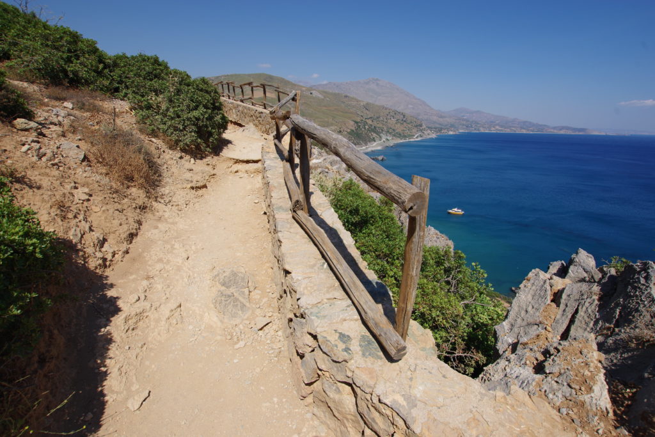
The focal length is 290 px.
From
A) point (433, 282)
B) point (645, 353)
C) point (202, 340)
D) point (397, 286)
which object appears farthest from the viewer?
point (433, 282)

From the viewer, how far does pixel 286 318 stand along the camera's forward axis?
449 centimetres

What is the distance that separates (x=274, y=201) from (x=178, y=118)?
18.8ft

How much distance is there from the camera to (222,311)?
4961 mm

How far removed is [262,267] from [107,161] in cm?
470

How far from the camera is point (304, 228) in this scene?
520 centimetres

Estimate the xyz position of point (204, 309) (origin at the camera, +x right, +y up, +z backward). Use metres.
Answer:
(-2.13, -1.59, -4.97)

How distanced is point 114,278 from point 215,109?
8.18 metres

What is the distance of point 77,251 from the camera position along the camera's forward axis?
4957 millimetres

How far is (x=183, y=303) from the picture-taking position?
501cm

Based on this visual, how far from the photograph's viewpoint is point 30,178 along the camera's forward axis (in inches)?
204

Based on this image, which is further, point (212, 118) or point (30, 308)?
point (212, 118)

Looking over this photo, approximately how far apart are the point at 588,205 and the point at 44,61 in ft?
207

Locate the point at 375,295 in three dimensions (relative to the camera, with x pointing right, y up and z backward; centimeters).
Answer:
(66, -108, -399)

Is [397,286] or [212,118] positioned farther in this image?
[212,118]

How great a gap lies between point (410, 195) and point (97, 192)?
671 cm

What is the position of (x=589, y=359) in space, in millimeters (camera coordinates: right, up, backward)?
(3189, -1713, -3492)

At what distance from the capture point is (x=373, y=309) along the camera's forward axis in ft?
10.7

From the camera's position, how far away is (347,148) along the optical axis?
3697 millimetres

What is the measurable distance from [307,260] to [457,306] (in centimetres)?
364

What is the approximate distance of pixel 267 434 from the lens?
340 centimetres

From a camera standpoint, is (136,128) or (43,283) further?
(136,128)

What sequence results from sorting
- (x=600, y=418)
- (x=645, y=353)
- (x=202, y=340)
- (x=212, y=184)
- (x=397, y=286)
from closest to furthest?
(x=600, y=418) < (x=645, y=353) < (x=202, y=340) < (x=397, y=286) < (x=212, y=184)
